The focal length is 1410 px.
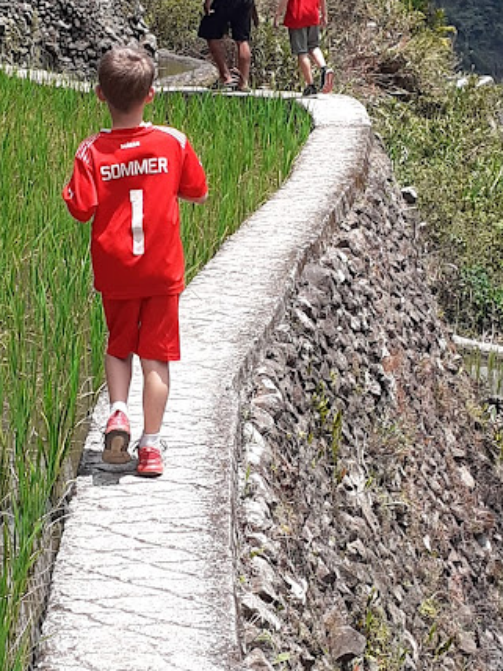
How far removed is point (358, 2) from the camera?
18615 mm

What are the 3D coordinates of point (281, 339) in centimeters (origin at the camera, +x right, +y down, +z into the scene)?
(12, 2, 566)

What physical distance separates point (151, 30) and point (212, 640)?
62.1ft

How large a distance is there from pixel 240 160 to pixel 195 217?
1.38m

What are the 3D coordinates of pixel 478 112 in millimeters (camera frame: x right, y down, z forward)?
(3208, -3155, 19917)

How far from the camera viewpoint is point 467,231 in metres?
16.4

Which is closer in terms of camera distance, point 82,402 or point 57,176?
point 82,402

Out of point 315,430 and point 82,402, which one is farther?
point 315,430

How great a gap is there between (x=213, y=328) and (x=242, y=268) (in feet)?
3.13

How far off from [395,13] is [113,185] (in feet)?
53.0

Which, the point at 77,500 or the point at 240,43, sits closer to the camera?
the point at 77,500

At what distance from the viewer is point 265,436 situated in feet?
15.6

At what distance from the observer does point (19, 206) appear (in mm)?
6165

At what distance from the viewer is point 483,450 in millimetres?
9239

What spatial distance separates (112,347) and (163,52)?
16118mm

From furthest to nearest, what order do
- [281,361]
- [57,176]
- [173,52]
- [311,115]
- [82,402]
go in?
[173,52], [311,115], [57,176], [281,361], [82,402]

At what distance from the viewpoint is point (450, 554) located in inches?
281

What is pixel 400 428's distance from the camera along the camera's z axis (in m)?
7.18

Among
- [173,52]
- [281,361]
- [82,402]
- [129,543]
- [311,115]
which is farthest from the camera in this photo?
[173,52]

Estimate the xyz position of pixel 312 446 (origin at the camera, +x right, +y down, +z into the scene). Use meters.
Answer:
(0.24, 0.43, 5.47)

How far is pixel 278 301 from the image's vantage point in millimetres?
5687

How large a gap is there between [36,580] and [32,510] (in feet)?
0.64

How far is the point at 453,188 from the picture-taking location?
16135mm
